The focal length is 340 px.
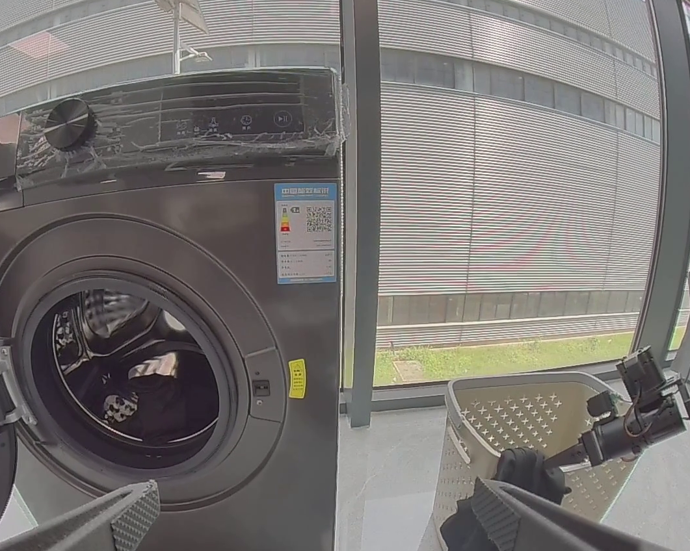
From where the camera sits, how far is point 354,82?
84.5 centimetres

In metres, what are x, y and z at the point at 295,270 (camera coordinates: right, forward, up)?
(-0.055, 0.379, 0.006)

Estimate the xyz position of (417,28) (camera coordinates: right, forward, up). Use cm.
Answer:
(22.8, 90.2, 74.3)

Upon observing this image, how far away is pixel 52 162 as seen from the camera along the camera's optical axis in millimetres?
294

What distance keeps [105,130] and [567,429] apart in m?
1.028

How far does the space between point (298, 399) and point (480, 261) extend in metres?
0.896

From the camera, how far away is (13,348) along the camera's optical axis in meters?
0.335

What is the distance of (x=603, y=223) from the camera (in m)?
1.193

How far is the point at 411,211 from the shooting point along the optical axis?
3.391 feet

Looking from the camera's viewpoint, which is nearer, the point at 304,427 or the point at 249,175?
the point at 249,175

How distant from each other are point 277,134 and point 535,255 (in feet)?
3.657

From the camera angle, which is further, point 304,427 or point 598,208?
point 598,208

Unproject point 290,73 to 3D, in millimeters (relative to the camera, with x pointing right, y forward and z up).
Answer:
(-54, 340, 221)

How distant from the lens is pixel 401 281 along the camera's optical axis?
1082 millimetres

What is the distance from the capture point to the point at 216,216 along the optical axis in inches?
13.79

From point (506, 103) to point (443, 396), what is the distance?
3.343ft

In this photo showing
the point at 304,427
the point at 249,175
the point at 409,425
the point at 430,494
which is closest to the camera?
the point at 249,175

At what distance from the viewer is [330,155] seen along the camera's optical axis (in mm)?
359

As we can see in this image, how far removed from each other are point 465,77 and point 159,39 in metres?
0.938

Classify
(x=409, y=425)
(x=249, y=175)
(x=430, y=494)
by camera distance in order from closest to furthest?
(x=249, y=175) → (x=430, y=494) → (x=409, y=425)

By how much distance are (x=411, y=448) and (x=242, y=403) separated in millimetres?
731

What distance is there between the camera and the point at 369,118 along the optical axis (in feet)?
2.838

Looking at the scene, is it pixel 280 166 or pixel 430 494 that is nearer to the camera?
pixel 280 166
